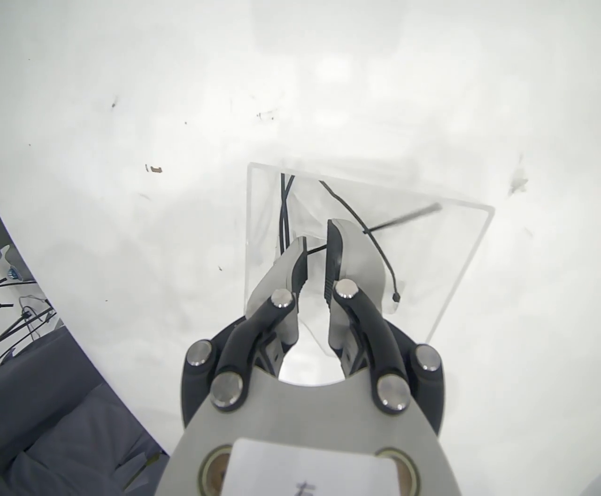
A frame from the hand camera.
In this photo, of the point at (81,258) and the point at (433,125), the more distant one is the point at (81,258).
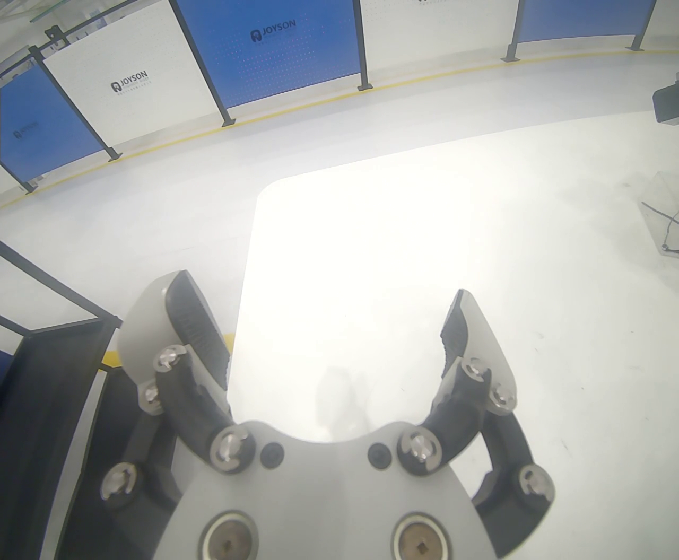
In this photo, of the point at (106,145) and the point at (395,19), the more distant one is the point at (106,145).
